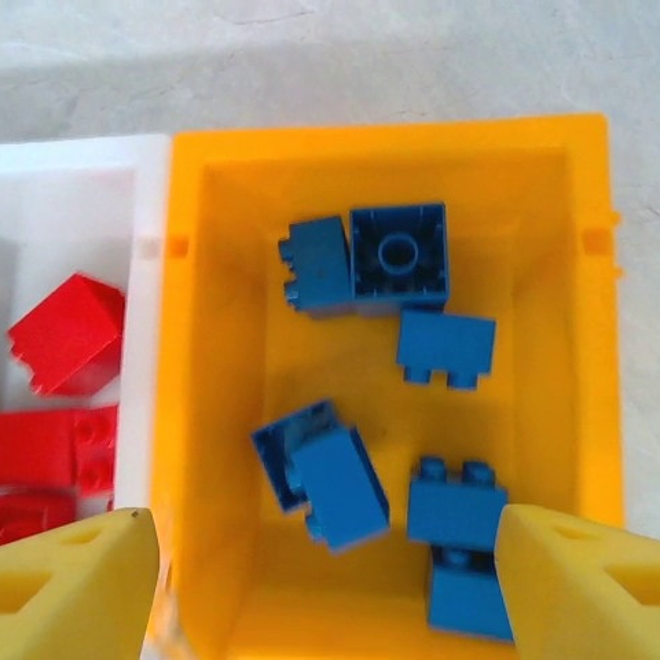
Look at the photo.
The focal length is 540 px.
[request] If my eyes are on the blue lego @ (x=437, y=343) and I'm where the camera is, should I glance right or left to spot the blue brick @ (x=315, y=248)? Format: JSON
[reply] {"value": "left"}
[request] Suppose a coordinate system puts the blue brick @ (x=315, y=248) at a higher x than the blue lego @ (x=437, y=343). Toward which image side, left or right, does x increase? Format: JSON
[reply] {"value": "left"}
